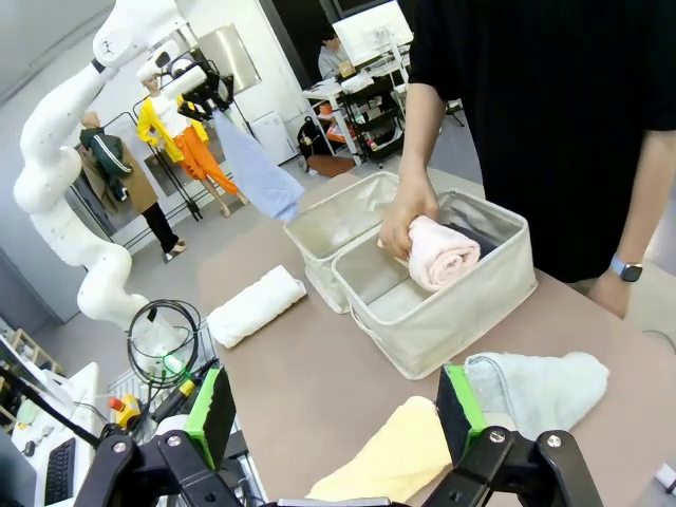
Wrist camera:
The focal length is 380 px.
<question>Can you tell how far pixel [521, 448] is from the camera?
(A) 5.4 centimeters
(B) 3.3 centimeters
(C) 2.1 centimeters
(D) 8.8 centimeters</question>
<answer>D</answer>
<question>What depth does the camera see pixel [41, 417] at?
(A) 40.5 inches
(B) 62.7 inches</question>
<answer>A</answer>
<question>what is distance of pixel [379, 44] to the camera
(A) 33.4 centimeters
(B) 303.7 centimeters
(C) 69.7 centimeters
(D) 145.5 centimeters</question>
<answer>B</answer>
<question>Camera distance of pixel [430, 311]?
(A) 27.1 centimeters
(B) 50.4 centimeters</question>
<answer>B</answer>
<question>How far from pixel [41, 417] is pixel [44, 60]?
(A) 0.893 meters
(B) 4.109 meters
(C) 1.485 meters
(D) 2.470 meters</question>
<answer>B</answer>
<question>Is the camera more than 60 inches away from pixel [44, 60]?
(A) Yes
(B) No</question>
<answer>A</answer>
